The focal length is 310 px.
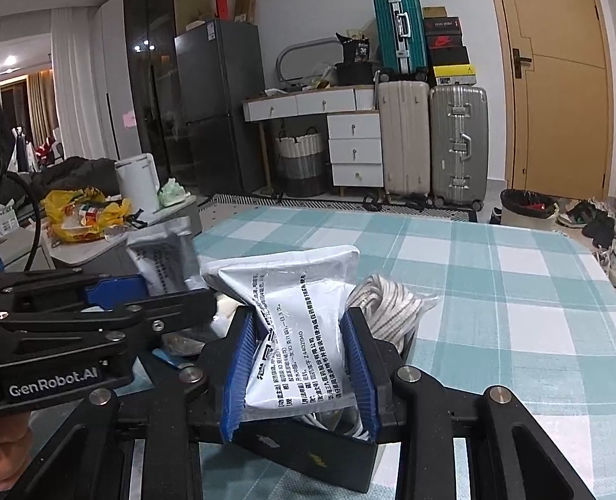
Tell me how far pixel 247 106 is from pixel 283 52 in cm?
57.5

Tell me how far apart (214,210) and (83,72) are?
8.125 feet

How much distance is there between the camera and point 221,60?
1906 millimetres

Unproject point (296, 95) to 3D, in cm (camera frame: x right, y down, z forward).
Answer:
(-6.8, -101.2, 185.9)

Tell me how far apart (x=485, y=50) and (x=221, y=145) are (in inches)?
82.50

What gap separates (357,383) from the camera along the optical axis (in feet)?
0.295

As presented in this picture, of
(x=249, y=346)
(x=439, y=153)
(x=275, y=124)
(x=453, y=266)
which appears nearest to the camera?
(x=249, y=346)

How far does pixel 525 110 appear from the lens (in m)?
1.621

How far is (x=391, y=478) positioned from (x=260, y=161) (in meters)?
2.472

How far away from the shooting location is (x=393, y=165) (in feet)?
5.959

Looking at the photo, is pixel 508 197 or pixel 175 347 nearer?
pixel 175 347

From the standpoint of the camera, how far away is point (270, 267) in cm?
13.0

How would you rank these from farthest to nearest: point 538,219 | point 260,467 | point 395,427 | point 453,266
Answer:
point 538,219 > point 453,266 > point 260,467 > point 395,427

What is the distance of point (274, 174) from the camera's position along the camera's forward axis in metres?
2.356

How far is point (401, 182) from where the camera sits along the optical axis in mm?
1839

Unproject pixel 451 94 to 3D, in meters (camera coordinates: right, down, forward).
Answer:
(0.808, -0.858, 1.439)

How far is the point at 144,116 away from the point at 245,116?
1326 millimetres

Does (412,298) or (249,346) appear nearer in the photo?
(249,346)

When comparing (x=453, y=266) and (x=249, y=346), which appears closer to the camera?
(x=249, y=346)

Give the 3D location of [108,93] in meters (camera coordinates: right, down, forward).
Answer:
(-2.191, -1.708, 2.571)

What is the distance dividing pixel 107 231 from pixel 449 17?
2.115 metres

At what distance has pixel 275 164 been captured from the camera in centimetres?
231.5

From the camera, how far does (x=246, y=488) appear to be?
6.23 inches
